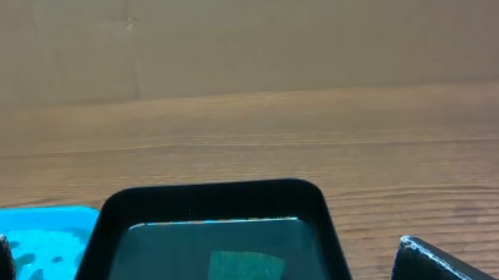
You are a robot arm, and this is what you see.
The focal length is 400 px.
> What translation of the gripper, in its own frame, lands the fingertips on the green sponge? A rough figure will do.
right by 3 centimetres; down by 16 centimetres; forward by 14 centimetres
